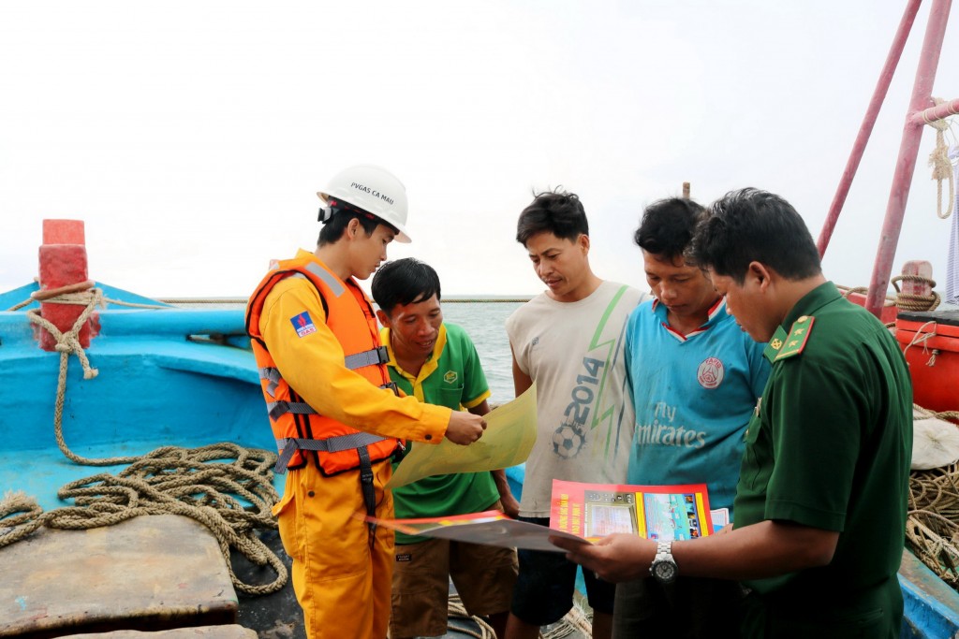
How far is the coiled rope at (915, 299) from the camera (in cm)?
510.5
